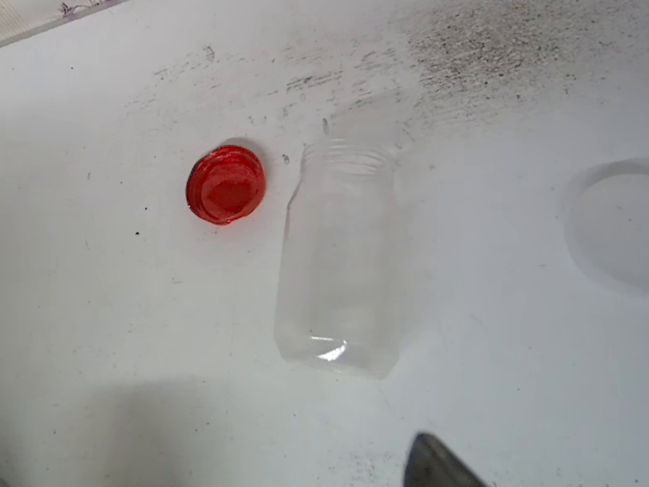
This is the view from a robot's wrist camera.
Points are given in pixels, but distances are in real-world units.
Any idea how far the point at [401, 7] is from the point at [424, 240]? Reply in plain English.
Estimated: 18.6 centimeters.
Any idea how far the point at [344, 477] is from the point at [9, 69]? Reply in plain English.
Estimated: 49.6 centimeters.
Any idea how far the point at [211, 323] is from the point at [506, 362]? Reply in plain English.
Estimated: 18.9 centimeters.
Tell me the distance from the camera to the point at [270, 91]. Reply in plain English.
The point at [270, 91] sits about 45.8 centimeters away.
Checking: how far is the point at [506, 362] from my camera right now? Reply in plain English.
Estimated at 38.0 centimeters.
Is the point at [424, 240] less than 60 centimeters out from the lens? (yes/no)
Yes
